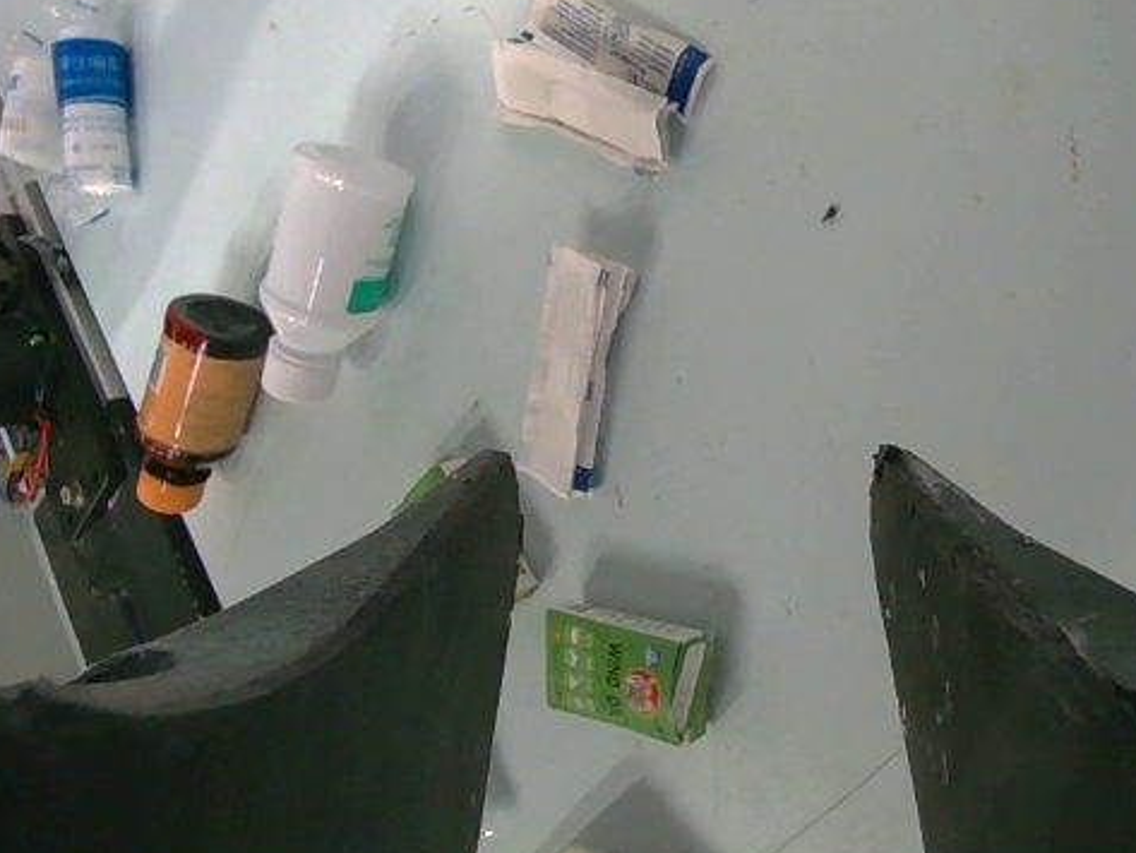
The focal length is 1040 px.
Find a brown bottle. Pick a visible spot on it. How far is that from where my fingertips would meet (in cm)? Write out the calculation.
Where the fingertips would meet: pixel (694, 469), depth ≈ 14.9 cm
Brown bottle: pixel (198, 400), depth ≈ 44.9 cm
Forward = object depth - fingertip depth = 44.9 - 14.9 = 30.0 cm
Right of the fingertips ≈ -21.8 cm
Down from the fingertips ≈ 0.5 cm
Total distance = sqrt(forward^2 + right^2 + down^2) = sqrt(30.0^2 + (-21.8)^2 + 0.5^2) = 37.1 cm
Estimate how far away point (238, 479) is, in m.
0.49
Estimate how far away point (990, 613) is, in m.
0.09
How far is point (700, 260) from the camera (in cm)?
33.4
